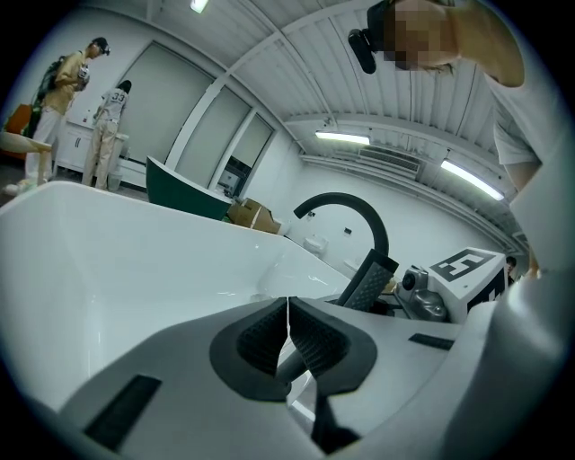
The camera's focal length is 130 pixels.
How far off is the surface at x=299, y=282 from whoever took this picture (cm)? 102.3 cm
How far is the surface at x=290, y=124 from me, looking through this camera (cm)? 277.0 cm
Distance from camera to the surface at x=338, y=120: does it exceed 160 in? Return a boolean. false
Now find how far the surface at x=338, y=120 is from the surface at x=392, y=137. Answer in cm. 104.5 cm
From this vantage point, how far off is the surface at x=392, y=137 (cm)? 180.9 cm
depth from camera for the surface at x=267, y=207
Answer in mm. 4026 mm
